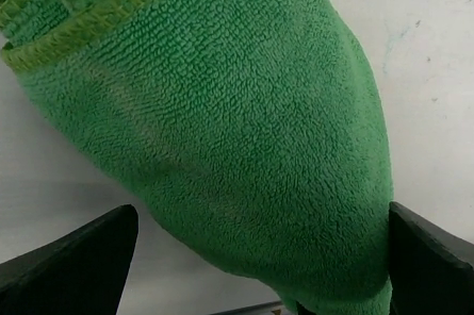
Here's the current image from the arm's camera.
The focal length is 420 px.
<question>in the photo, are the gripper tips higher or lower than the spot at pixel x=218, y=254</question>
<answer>higher</answer>
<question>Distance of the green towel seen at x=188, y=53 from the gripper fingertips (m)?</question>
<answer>0.071</answer>
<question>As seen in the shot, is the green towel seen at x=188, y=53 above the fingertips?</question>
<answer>yes</answer>
